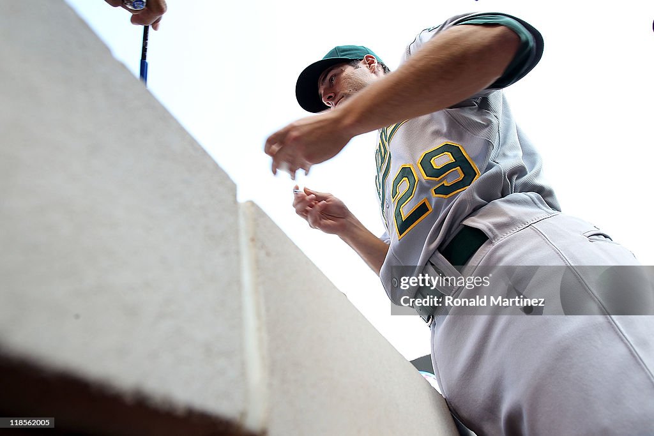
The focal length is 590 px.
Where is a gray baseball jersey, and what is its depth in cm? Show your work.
Location: (454, 160)
Edge pixels: (383, 283), (530, 27)
Size in the image = sqrt((530 - 383)**2 + (283 - 27)**2) = 295 px
Actual size ~ 57.4 cm
Depth = focal length * actual size / size in the image = 590 * 57.4 / 295 = 114.8 cm
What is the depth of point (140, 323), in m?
0.50
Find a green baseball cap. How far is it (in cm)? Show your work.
Location: (318, 69)
Edge pixels: (297, 101), (359, 45)
Size in the image = sqrt((359 - 297)**2 + (101 - 45)**2) = 84 px
Actual size ~ 23.5 cm
Depth = focal length * actual size / size in the image = 590 * 23.5 / 84 = 165.1 cm
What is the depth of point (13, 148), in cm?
49.5
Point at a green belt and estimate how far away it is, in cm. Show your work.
Location: (456, 260)
Edge pixels: (419, 316), (474, 228)
Size in the image = sqrt((474 - 419)**2 + (316 - 228)**2) = 104 px
Actual size ~ 18.6 cm
Depth = focal length * actual size / size in the image = 590 * 18.6 / 104 = 105.5 cm
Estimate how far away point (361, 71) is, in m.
1.61
